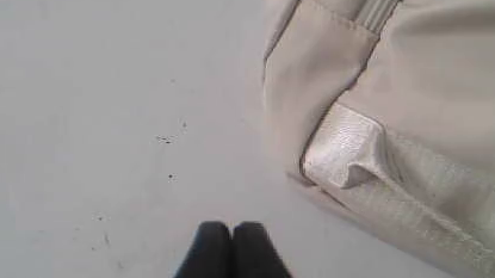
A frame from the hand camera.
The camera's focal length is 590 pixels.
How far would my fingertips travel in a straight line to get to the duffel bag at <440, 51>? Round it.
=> 7 inches
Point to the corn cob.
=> not visible
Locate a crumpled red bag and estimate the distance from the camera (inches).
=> can't see any crumpled red bag
